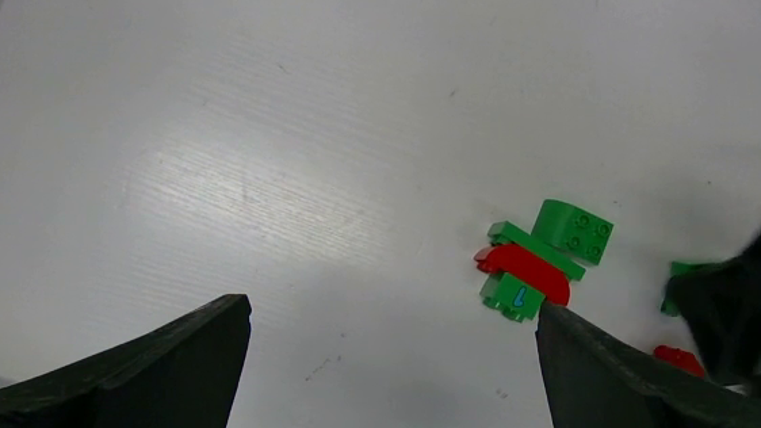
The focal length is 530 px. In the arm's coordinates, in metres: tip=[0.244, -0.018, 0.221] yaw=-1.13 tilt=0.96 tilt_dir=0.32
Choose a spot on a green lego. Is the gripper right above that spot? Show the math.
Green lego: pixel (566, 226)
Where the gripper would land: (350, 295)
Offset right in the picture ≈ 0.143 m
Offset up in the picture ≈ 0.048 m
Picture right, in the arm's axes = (cos(yaw), sin(yaw)) = (cos(-1.13), sin(-1.13)) = (0.427, -0.904)
Picture up, in the arm's axes = (-sin(yaw), cos(yaw)) = (0.904, 0.427)
Move = offset right · picture right + offset up · picture up = 0.143 · (0.427, -0.904) + 0.048 · (0.904, 0.427) = (0.104, -0.109) m
Goal = tip + move = (0.244, -0.018) + (0.104, -0.109) = (0.348, -0.127) m
Length of the move = √(0.104² + (-0.109)²) = 0.151 m
Lined up (within 0.02 m)? 0.151 ≥ 0.02, so no
